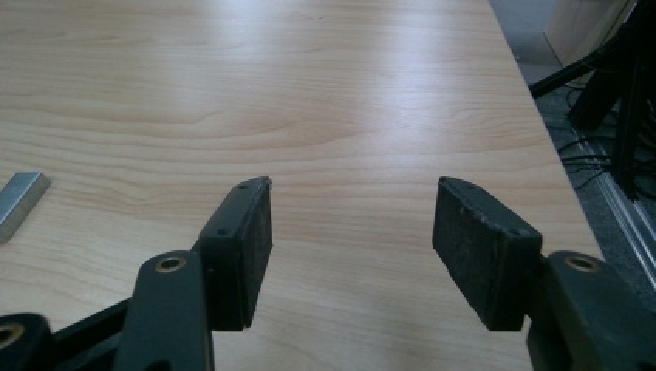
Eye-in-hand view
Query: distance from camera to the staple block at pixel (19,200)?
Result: About 15.5 cm
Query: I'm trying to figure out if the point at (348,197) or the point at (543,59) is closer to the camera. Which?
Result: The point at (348,197)
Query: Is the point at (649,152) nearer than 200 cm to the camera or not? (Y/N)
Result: Y
